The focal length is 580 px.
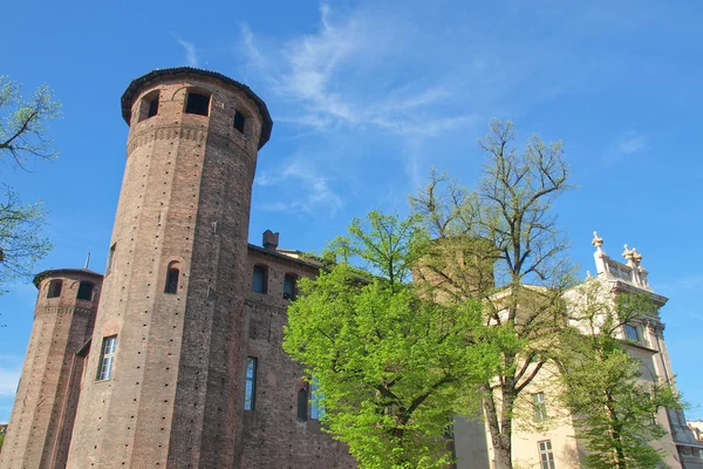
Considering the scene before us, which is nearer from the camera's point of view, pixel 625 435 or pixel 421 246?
pixel 421 246

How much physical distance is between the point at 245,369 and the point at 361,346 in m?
8.09

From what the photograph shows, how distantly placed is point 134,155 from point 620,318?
64.9 ft

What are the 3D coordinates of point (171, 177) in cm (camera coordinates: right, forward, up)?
(-673, 2158, 213)

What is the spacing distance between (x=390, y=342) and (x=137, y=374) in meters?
8.61

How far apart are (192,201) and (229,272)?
2.97 m

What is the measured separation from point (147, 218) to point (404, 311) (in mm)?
10519

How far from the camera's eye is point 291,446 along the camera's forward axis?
22.1 metres

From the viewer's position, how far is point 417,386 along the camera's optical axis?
1570 centimetres

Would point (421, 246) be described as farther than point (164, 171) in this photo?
No

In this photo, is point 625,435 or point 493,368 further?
point 625,435

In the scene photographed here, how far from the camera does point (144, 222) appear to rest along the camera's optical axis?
20875 millimetres

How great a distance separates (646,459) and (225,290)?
1618cm

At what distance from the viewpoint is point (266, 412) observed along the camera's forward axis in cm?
2194

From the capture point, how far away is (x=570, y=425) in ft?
77.2

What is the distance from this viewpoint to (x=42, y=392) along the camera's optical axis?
29.7 metres

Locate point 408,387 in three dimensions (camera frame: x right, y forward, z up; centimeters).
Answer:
(155, 1569, -416)

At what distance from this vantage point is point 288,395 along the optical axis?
22.9m

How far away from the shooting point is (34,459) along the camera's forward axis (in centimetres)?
2786

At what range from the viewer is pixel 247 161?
24.2 meters

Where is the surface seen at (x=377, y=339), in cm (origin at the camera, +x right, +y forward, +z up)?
(72, 1580, -287)
